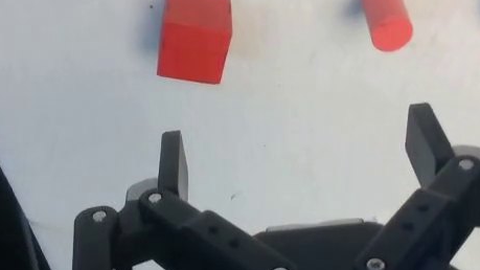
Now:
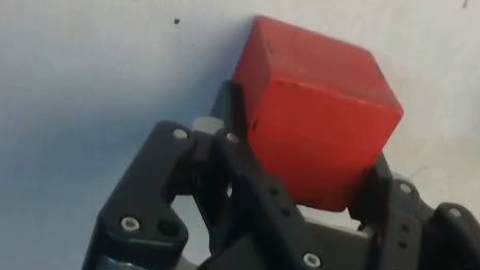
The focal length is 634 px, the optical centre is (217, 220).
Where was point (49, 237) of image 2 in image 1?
[125, 126]
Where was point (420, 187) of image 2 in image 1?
[318, 66]
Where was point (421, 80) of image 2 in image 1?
[290, 8]
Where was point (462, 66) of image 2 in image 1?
out of view
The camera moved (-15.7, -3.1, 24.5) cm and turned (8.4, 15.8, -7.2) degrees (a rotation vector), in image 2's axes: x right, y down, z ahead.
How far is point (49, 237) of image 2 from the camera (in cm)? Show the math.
Match in image 1: (125, 126)
Lens distortion: small
Corrected for the turn = (125, 126) rotated by (-8.4, -15.8, 7.2) degrees = (-55, 193)
Shift in x = -55 - 49 = -104 px
Pixels from centre = -55 - 217 = -272 px
Depth = (focal length * move right - pixels from centre * move ahead) / shift = (634 * (-15.7) - (-272) * 24.5) / (-104) = (-9953.8 - (-6664)) / (-104) = -3289.8 / (-104) = 31.6 cm
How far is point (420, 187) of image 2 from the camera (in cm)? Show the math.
Match in image 1: (318, 66)
Lens distortion: small
Corrected for the turn = (318, 66) rotated by (-8.4, -15.8, 7.2) degrees = (154, 165)
Shift in x = 154 - 420 = -266 px
Pixels from centre = 154 - 217 = -63 px
Depth = (focal length * move right - pixels from centre * move ahead) / shift = (634 * (-15.7) - (-63) * 24.5) / (-266) = (-9953.8 - (-1543.5)) / (-266) = -8410.3 / (-266) = 31.6 cm
